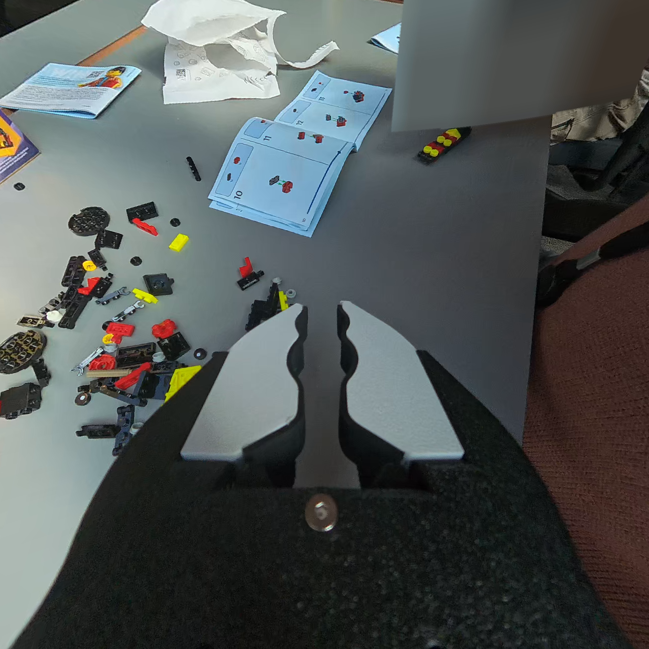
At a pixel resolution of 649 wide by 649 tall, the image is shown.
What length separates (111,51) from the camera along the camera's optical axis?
0.381 meters

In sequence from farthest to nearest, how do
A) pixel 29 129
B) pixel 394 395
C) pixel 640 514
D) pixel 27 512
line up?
pixel 29 129, pixel 27 512, pixel 640 514, pixel 394 395

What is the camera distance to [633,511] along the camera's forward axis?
13.1 cm

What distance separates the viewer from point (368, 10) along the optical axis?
17.63 inches

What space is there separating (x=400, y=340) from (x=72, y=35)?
2.171 ft

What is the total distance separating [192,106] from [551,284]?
418 mm

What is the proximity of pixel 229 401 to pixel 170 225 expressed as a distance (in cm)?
22.9

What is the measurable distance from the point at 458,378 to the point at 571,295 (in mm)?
103

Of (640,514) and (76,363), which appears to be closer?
(640,514)

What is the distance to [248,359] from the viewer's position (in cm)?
9.0

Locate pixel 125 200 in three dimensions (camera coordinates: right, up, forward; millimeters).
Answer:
(-187, 117, 256)

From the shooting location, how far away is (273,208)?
0.794 ft

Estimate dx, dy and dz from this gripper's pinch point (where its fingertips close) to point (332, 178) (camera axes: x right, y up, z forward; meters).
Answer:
(0.007, 0.122, 0.102)

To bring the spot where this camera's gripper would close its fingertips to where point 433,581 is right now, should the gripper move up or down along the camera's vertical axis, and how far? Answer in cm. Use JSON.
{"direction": "down", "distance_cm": 4.9}

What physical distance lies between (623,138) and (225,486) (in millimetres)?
1177

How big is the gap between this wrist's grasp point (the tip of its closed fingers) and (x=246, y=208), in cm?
15.8

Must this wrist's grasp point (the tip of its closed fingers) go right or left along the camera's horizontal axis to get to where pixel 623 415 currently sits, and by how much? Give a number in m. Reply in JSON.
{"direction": "right", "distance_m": 0.154}

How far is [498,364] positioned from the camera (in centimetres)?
18.9

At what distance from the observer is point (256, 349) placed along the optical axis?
9.4cm

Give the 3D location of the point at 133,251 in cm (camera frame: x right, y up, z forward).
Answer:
(-16.1, 6.1, 22.9)

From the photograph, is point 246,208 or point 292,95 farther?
point 292,95

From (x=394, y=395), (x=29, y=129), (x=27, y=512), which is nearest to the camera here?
(x=394, y=395)

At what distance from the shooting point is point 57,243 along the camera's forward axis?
0.761 ft

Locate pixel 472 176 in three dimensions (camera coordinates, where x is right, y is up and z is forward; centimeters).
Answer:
(14.9, 14.9, 27.4)

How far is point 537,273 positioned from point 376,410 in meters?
0.228

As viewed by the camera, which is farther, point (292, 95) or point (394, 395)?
point (292, 95)

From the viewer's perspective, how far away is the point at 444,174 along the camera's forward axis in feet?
0.902
